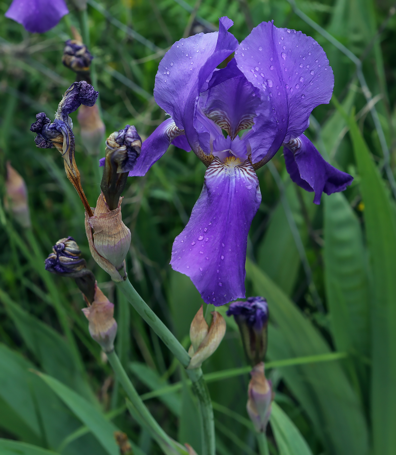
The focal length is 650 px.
I need the length of the purple-tinged bud sheath located at (108, 237). Roughly is fine. Tell me briefly.
Answer: Best guess, 4 centimeters.
Which has the larger depth value, the purple-tinged bud sheath located at (108, 237) or the broad green leaf located at (346, 279)? Answer in a sentence.
Answer: I'd go with the broad green leaf.
How wide is the broad green leaf located at (346, 279) where the fingers would close on it? Roughly is fine. Answer in a sentence.
Answer: I'd put it at 3 centimeters.
Please report the distance between the lens and the green flower stem located at (142, 407). Roughly is fine. Answer in a sentence.
Answer: The depth is 31 centimeters.
